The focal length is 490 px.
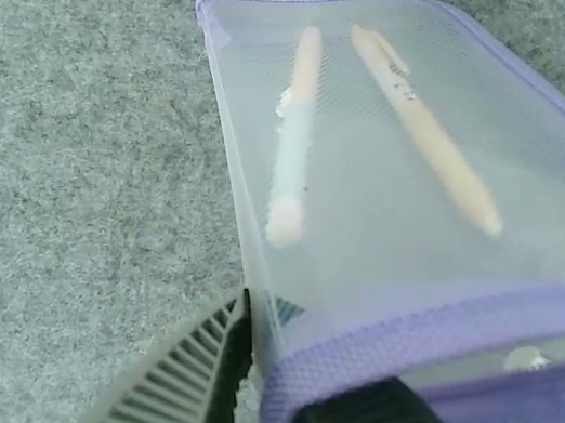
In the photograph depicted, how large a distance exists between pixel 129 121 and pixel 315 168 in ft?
0.41

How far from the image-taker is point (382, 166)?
174 mm

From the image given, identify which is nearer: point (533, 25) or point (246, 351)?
point (246, 351)

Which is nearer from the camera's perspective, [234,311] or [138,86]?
[234,311]

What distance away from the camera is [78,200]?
9.94 inches

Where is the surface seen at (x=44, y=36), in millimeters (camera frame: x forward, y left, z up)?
(248, 118, 87)

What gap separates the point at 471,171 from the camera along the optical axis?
0.573ft

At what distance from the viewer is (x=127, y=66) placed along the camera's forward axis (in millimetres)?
251

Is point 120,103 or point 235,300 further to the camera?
point 120,103

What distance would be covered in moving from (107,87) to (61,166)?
4.6 cm

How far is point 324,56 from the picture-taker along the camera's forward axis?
0.716ft

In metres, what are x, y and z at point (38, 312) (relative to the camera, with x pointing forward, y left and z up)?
(0.254, 0.126, -0.052)

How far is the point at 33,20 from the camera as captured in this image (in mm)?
248

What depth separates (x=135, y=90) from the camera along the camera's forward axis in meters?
0.25

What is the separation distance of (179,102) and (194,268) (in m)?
0.09

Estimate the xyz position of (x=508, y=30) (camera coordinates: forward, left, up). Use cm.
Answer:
(26.1, -12.0, 9.6)

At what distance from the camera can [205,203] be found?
0.26 meters

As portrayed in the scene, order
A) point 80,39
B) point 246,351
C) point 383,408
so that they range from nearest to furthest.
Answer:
point 383,408 → point 246,351 → point 80,39

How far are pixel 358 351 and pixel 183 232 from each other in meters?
0.18

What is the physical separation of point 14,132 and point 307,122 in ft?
0.51

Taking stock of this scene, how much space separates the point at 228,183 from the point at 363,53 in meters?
0.09

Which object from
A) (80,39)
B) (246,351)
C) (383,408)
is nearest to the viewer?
(383,408)

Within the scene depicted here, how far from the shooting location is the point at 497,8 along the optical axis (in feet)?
0.86
